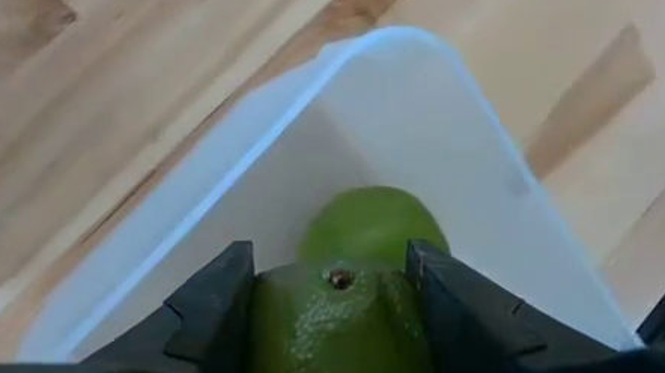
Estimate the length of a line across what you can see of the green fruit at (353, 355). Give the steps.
Physical span ≈ 3.1 cm
Endpoints: (248, 355), (429, 355)
Apparent span = 429 - 248 = 181 px
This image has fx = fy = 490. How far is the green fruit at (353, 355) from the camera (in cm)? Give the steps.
Depth = focal length × physical span / apparent span = 490 × 3.1 / 181 = 8.4 cm
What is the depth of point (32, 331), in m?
0.142
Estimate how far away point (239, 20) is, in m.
0.150
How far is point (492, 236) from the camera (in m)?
0.205
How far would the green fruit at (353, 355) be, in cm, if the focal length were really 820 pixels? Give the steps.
Depth = focal length × physical span / apparent span = 820 × 3.1 / 181 = 14.0 cm
